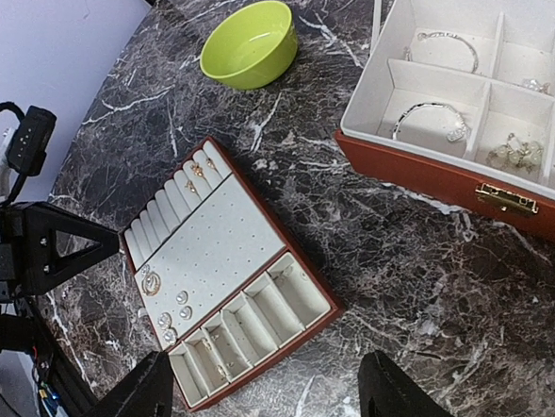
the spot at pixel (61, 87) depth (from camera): 22 inches
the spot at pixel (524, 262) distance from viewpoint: 7 inches
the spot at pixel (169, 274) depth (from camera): 11 inches
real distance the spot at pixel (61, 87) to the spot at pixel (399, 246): 28 inches
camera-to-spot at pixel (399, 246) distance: 9 inches
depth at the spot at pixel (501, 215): 7 inches
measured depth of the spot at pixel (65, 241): 18 inches
